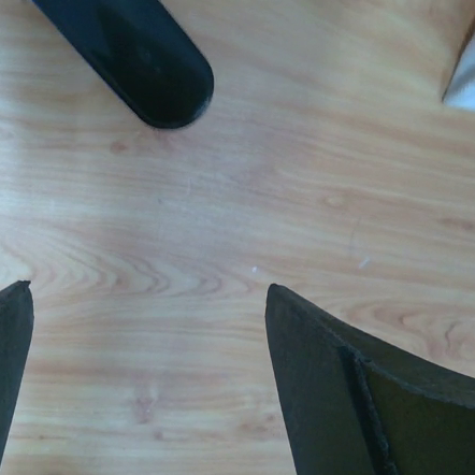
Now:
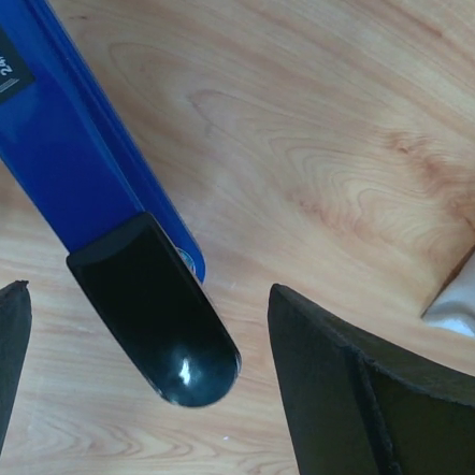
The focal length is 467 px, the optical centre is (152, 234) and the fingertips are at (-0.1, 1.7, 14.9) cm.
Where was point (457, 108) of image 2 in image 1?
out of view
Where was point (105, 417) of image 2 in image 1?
[124, 246]
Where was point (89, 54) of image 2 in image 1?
out of view
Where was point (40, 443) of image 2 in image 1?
[66, 279]
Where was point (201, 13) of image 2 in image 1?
out of view
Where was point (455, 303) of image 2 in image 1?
[474, 66]
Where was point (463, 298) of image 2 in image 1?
out of view
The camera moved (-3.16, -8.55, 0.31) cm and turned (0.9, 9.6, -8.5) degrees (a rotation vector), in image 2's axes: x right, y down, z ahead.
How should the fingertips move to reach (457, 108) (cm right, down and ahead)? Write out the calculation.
Same point in image 1: out of view, so can't triangulate
Estimated depth: about 18.1 cm
Right of the camera: about 12.0 cm
Down from the camera: about -5.0 cm
Offset = (right, down, depth) - fingertips = (12.0, -5.0, 18.1) - (-0.1, 1.7, 14.9) = (12.1, -6.7, 3.2) cm
Would closing now pinch that exact spot? no
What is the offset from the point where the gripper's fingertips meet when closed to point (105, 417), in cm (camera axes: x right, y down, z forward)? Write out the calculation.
Same point in image 1: (124, 246)
Lens distortion: small
Without the rotation = (124, 246) rotated by (-0.9, -9.6, 8.5) degrees = (42, 243)
Disparity in y = 243 - 417 = -174 px
Pixels from centre = 243 - 234 = 9 px
Depth = (focal length * move down - pixels from centre * move ahead) / disparity = (467 * (-8.55) - 9 * 0.31) / (-174) = (-3992.85 - 2.79) / (-174) = -3995.64 / (-174) = 23.0 cm
Right of the camera = (x - centre x) * depth / focal length = (105 - 152) * 23.0 / 467 = -2.3 cm
Down from the camera = (y - centre y) * depth / focal length = (417 - 234) * 23.0 / 467 = 9.0 cm
Offset = (right, down, depth) - fingertips = (-2.3, 9.0, 23.0) - (-0.1, 1.7, 14.9) = (-2.2, 7.3, 8.1) cm
Would closing now pinch that exact spot? no
